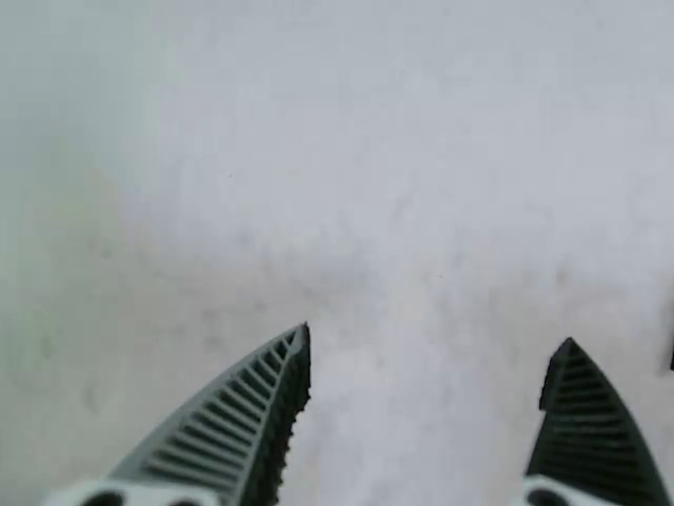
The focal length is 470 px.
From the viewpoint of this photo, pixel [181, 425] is nine centimetres away.
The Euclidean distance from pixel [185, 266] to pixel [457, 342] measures eleven centimetres.
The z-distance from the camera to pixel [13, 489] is seventeen centimetres.
